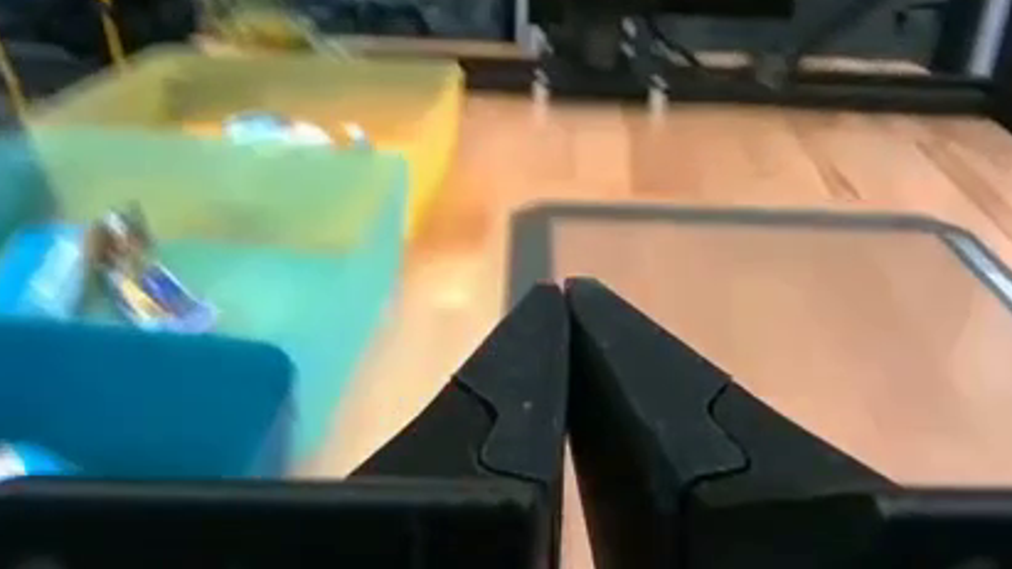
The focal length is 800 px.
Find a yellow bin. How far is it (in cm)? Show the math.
Pixel: (180, 87)
Endpoints: (132, 59), (451, 153)
Size in pixels = sqrt((451 - 132)^2 + (153 - 59)^2) = 333 px
True size: about 26.5 cm
Depth = focal length * true size / size in pixels = 800 * 26.5 / 333 = 63.7 cm
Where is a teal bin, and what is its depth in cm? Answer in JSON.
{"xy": [274, 217], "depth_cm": 48.3}
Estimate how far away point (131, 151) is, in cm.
48.2
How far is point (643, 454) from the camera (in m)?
0.067
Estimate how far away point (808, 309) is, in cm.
42.9
